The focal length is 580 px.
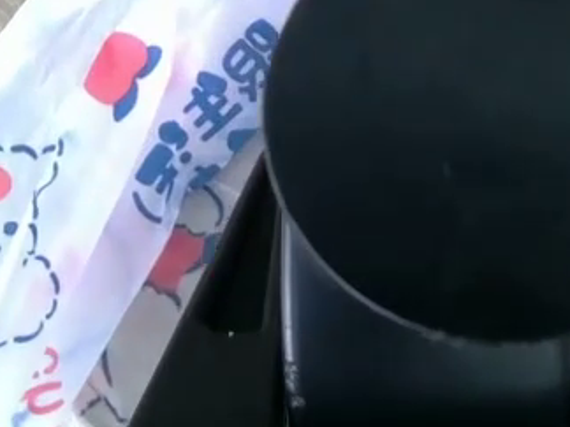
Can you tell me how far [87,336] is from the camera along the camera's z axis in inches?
8.70

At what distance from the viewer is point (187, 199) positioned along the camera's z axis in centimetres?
25.2

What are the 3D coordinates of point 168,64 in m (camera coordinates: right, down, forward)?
(-0.042, -0.056, 0.215)

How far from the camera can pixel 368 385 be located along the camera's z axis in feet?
0.226

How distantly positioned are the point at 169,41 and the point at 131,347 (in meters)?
0.122

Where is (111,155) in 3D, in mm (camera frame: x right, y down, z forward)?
(-59, -20, 204)

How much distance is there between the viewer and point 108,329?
227mm

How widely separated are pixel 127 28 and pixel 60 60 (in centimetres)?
2.5

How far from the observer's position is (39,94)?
7.77 inches

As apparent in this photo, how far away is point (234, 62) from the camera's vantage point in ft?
0.782

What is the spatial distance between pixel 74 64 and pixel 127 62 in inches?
0.67

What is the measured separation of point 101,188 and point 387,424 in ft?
0.512

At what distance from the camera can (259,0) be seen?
23.1 cm

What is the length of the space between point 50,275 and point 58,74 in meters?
0.067

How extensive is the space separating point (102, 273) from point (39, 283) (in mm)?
31

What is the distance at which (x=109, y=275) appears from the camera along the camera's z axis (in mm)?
222

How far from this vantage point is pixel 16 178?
199mm

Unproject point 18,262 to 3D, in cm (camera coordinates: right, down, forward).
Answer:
(-8.1, 1.5, 18.6)
